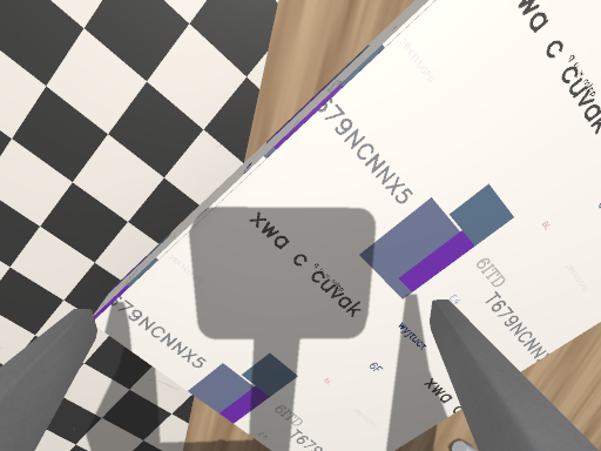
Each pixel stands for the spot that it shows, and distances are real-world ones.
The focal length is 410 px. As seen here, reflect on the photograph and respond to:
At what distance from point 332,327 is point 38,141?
112 millimetres

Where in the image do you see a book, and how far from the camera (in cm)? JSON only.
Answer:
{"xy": [390, 231], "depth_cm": 12.3}

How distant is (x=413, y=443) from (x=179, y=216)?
149mm

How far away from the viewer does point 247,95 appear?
0.414 feet

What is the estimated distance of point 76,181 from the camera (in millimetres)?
135

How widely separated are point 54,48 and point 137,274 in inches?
2.79

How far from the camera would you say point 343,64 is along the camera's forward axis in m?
0.123

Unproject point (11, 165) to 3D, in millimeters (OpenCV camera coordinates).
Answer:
(-94, -20, 132)

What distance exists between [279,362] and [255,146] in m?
0.074

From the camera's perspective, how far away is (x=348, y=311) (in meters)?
0.134

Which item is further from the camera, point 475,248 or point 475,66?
point 475,248

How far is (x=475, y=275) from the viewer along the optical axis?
0.426 ft

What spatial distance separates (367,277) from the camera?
0.129 meters

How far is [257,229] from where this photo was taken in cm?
12.1

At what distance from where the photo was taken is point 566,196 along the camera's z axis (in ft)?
0.395

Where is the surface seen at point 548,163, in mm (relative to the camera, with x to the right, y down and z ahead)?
(71, -18, 116)

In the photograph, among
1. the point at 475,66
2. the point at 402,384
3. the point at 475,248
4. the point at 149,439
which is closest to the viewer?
the point at 475,66

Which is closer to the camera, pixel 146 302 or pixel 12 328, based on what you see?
pixel 146 302
